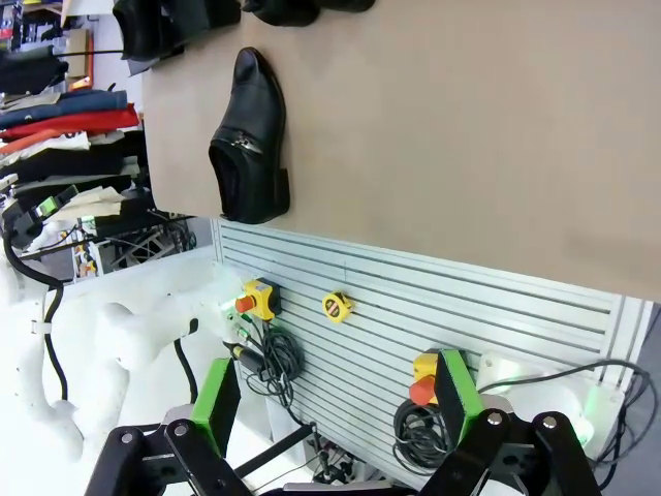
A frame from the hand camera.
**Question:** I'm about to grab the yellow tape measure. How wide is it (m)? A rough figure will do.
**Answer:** 0.06 metres

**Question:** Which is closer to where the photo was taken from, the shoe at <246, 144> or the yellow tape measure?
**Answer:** the shoe

